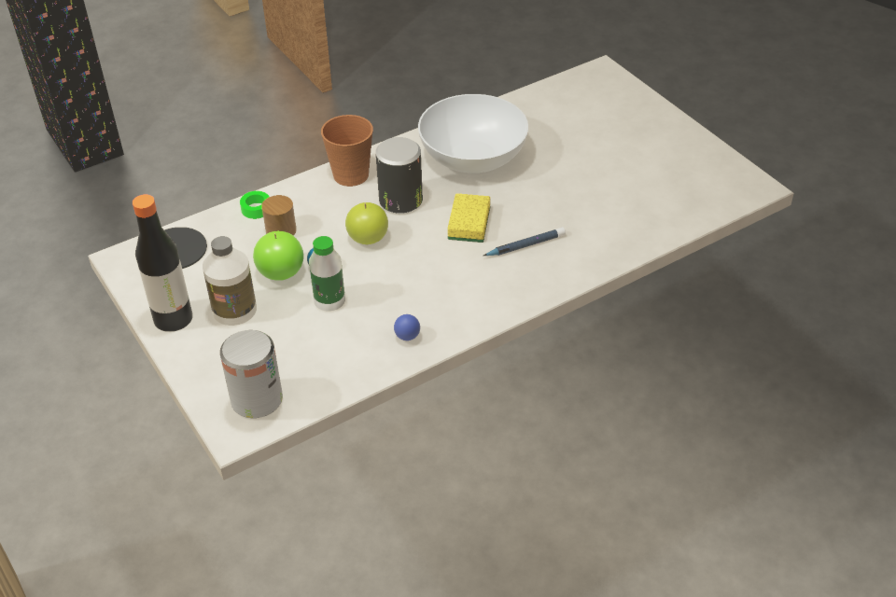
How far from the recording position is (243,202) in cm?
193.7

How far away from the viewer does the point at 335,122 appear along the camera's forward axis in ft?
6.489

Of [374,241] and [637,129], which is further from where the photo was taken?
[637,129]

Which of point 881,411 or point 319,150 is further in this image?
point 319,150

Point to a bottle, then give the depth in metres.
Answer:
(161, 270), 1.664 metres

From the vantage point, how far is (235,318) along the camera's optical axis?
175.0 centimetres

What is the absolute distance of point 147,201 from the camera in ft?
5.286

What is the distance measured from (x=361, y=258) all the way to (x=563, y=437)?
0.815 metres

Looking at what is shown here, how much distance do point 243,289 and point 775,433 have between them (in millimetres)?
1298

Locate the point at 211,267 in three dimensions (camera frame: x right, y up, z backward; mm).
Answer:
(-347, 46, -1695)

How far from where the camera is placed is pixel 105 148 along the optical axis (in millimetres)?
3166

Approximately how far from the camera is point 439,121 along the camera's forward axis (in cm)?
206.9

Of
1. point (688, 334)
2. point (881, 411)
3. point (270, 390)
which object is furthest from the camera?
point (688, 334)

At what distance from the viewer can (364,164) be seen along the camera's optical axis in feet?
6.462

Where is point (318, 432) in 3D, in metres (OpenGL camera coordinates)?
(-0.183, -0.190, -1.639)

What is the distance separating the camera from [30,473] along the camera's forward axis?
2.433m

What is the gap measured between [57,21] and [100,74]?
0.628ft

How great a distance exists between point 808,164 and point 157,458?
6.150 ft

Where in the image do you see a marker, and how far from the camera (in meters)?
[526,242], 1.867 meters
